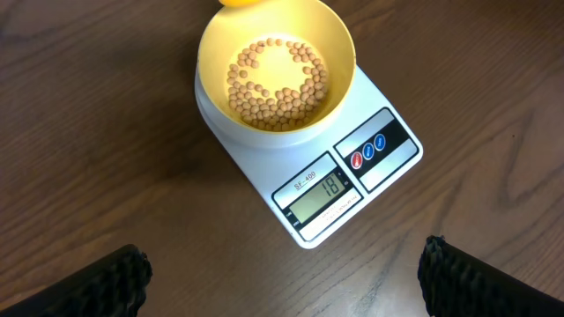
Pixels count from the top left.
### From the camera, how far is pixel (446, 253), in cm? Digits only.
8.5

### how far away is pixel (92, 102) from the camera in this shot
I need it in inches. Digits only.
11.5

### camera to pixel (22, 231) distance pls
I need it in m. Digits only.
0.266

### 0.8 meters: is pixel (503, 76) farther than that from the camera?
No.

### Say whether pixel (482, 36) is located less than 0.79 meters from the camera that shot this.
Yes.

